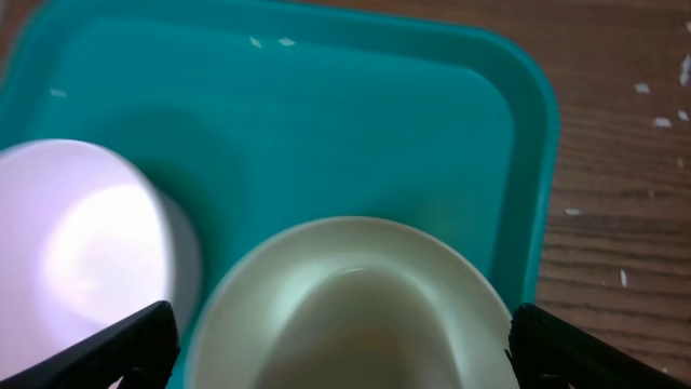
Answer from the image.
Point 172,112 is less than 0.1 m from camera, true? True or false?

false

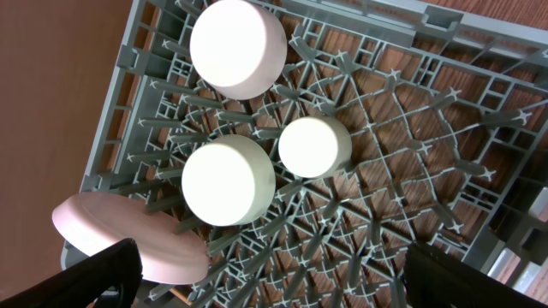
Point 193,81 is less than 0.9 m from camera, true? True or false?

true

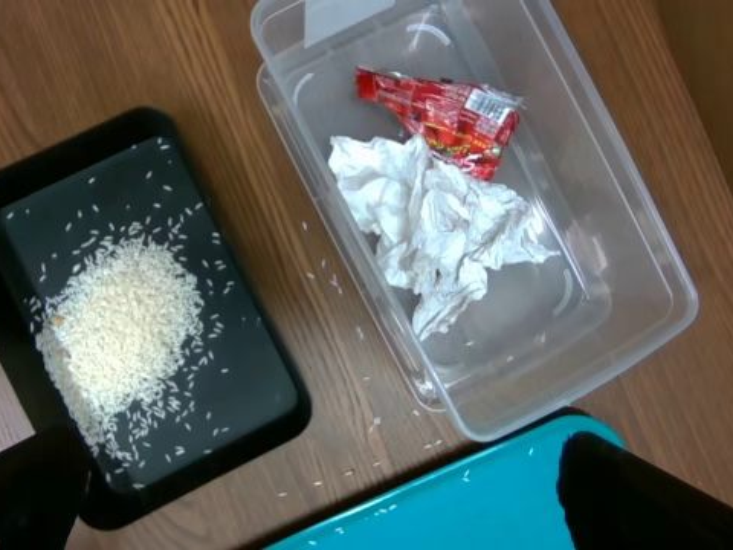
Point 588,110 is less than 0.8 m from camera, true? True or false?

true

